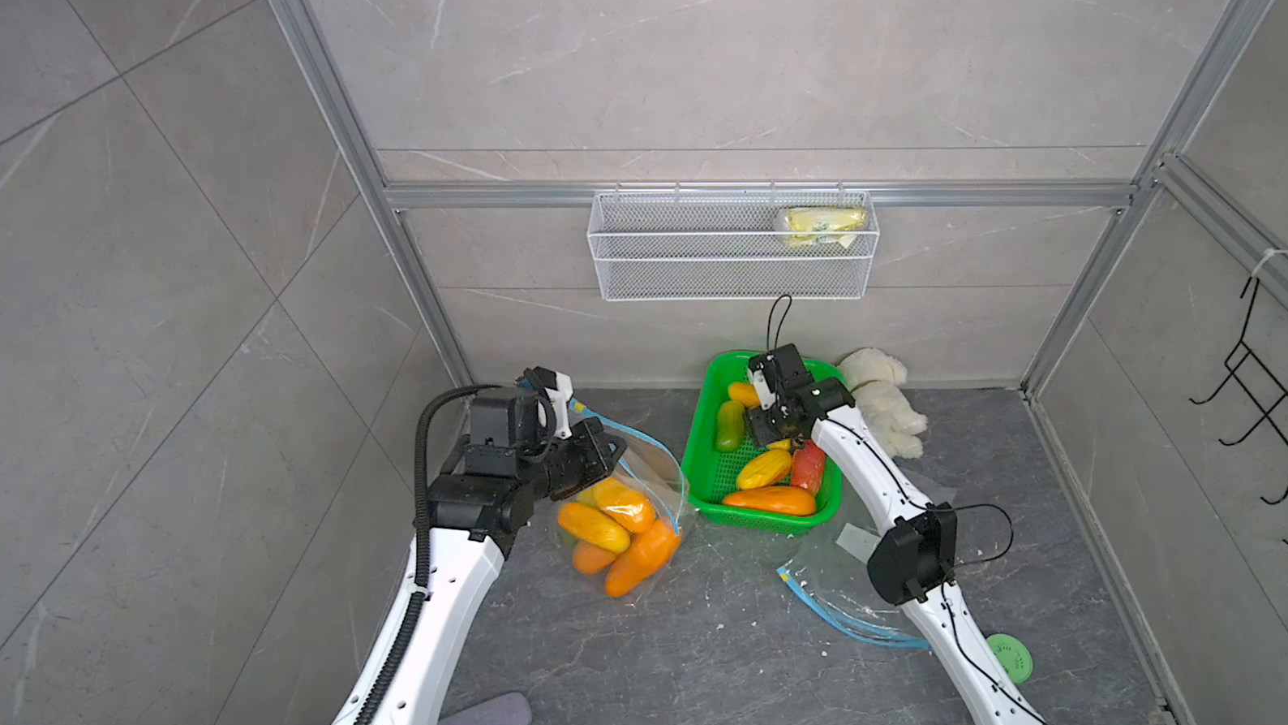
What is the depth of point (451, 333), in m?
1.148
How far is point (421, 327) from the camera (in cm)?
110.0
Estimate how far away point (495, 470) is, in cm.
55.7
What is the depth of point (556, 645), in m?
0.892
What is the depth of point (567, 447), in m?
0.650
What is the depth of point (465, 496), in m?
0.512
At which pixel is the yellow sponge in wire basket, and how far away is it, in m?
(803, 225), 0.869 m
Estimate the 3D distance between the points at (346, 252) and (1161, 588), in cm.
135.8
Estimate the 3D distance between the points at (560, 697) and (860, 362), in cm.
78.4
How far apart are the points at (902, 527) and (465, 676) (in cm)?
65.5
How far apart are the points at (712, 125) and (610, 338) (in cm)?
46.2
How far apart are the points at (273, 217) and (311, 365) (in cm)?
19.1
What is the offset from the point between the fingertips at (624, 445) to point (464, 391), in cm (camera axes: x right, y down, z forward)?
-13.7, -5.6, -15.7
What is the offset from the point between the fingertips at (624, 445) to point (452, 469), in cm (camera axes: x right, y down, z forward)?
-13.3, 2.1, -19.1
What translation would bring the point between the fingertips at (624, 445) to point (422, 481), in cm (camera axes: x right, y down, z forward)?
-13.6, 2.8, -24.3
